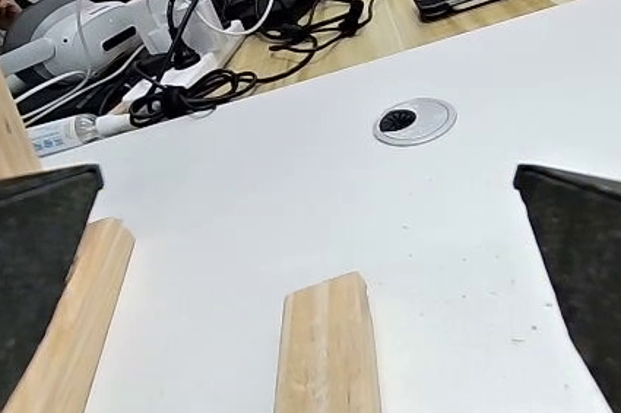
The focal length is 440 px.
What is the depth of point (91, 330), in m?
0.231
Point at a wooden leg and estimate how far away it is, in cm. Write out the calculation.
Location: (328, 400)
Opposite edges: (278, 372), (376, 372)
Size in the image = 376 - 278 = 98 px
True size ≈ 3.7 cm
Distance = focal length × true size / size in the image = 440 × 3.7 / 98 = 16.6 cm
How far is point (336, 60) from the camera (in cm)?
48.5
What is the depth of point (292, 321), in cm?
18.7
